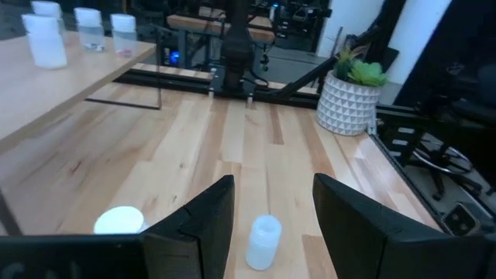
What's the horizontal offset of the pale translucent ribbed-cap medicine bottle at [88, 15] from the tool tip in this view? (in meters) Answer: Measured left/right from the fingertips, the pale translucent ribbed-cap medicine bottle at [88, 15] sits 0.265 m to the left.
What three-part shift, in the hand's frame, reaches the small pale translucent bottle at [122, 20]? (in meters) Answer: Reaching the small pale translucent bottle at [122, 20] means the fingers travel 0.210 m to the left, 0.101 m up and 0.330 m forward.
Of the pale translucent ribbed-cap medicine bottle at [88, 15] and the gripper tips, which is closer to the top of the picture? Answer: The pale translucent ribbed-cap medicine bottle at [88, 15] is closer to the top edge than the gripper tips.
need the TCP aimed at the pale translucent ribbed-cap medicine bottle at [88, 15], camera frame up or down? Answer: Judging by the wrist camera, the tool tip reaches alignment with the pale translucent ribbed-cap medicine bottle at [88, 15] by moving up.
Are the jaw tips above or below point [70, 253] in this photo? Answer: The jaw tips appear above point [70, 253] in the photo.
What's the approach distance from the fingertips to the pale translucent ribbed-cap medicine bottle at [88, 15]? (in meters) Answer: Moving straight along its axis, the tool tip reaches the level of the pale translucent ribbed-cap medicine bottle at [88, 15] after 0.335 m.
